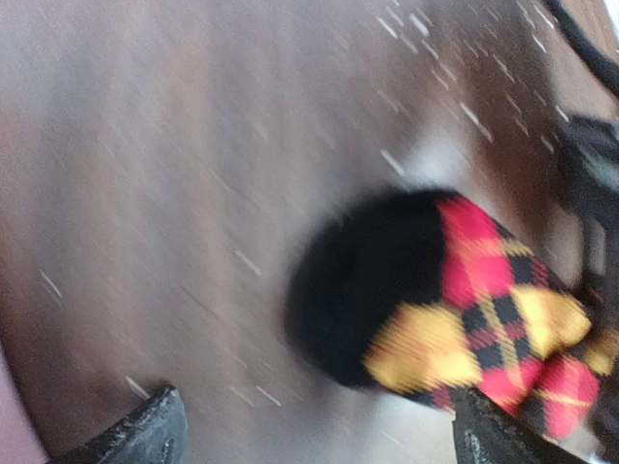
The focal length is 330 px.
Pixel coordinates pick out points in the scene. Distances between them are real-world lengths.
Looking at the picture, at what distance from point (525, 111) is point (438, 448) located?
6.19 inches

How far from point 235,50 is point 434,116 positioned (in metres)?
0.075

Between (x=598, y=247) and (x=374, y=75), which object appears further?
(x=598, y=247)

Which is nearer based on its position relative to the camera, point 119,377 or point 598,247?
point 119,377

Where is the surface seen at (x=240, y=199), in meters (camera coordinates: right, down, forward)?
(-0.021, -0.010, 0.099)

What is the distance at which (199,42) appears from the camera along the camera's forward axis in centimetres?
9.5

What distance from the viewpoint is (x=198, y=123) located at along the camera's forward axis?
0.096 m

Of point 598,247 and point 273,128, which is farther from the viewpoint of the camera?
point 598,247

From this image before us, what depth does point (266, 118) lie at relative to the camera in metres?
0.100

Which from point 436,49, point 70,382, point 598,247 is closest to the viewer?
point 70,382

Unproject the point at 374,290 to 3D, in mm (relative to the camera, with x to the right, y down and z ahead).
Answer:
(21, 19, 103)

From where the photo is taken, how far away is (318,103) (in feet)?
0.338

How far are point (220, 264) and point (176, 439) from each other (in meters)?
0.060

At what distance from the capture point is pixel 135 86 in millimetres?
92

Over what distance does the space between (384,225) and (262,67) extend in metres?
0.067

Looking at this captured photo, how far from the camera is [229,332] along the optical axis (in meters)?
0.099

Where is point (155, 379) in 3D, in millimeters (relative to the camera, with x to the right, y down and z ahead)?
(-52, 49, 95)

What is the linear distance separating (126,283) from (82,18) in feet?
0.336

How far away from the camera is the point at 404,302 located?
0.100m

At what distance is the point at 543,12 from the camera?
124 millimetres

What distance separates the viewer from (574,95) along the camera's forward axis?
0.127 m

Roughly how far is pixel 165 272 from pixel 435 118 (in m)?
0.108

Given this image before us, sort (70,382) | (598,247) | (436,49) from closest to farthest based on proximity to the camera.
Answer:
1. (70,382)
2. (436,49)
3. (598,247)
